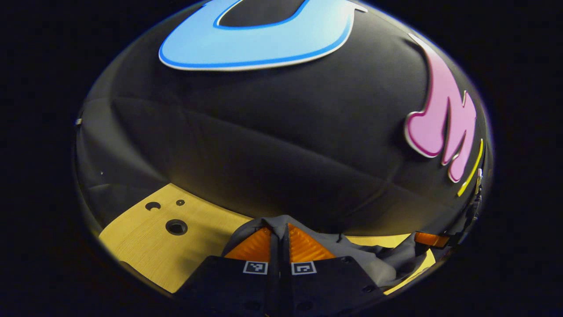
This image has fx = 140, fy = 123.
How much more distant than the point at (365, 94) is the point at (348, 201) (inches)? The difference in camera distance, the point at (348, 201) minus the point at (365, 94), is 3.5 inches.
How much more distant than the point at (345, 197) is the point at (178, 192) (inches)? The difference in camera distance, the point at (178, 192) minus the point at (345, 197), is 5.4 inches.
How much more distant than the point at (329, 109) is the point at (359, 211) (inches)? The difference in camera distance, the point at (359, 211) minus the point at (329, 109), is 3.3 inches.
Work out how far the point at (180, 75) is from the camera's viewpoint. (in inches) The z-distance from the camera to the point at (180, 75) is 4.7 inches.
